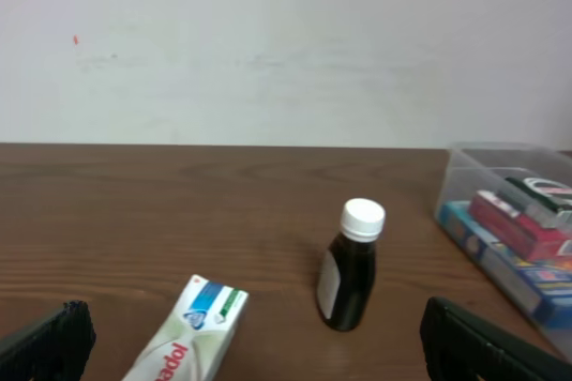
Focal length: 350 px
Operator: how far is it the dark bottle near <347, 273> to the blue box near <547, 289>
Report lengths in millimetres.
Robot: Roughly 181 millimetres in a straight line.
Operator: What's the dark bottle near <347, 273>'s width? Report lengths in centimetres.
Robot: Maybe 3.9 centimetres.
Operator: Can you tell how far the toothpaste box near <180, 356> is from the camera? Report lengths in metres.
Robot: Its depth is about 0.236 metres.
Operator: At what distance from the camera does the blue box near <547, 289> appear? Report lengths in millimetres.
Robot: The depth is 293 millimetres.
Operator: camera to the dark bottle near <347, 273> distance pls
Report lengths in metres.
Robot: Looks like 0.268 metres.
